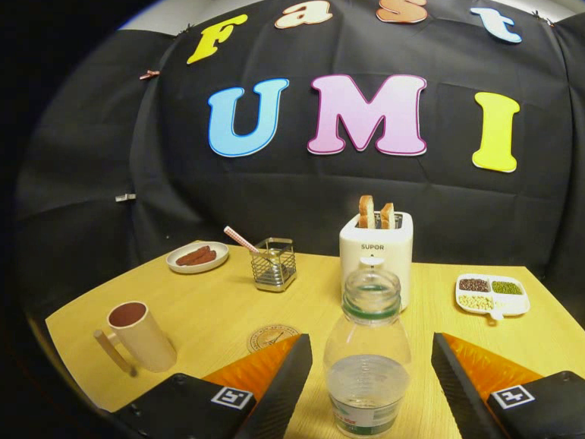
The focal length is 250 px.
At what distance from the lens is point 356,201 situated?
731 mm

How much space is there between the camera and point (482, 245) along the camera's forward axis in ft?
2.004

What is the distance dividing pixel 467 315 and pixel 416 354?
0.485 ft

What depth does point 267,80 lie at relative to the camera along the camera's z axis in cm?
76.9

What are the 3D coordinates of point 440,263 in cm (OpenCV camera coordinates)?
(46.1, 15.8, 67.2)

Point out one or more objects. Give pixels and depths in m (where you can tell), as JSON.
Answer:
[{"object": "coaster", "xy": [271, 336], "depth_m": 0.373}, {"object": "bottle", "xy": [367, 356], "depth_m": 0.118}, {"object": "bench", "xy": [566, 348], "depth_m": 0.146}, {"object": "toaster", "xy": [376, 250], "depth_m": 0.373}, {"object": "cup", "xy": [139, 335]}]

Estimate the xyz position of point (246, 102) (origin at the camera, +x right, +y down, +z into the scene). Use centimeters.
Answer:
(-20.1, -47.8, 80.7)

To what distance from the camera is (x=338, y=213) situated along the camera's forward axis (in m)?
0.757

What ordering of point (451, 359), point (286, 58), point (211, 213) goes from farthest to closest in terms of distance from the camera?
point (211, 213)
point (286, 58)
point (451, 359)

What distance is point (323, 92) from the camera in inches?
27.80

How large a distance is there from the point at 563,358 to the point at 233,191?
102.4 cm

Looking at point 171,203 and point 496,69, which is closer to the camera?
point 496,69

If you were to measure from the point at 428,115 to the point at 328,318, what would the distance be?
27.03 inches

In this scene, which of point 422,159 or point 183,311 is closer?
point 183,311

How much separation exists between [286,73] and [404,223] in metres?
0.726

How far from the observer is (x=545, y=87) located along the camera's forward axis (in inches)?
15.91

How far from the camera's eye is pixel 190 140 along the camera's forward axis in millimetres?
932

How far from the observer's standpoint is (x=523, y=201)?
1.750 feet
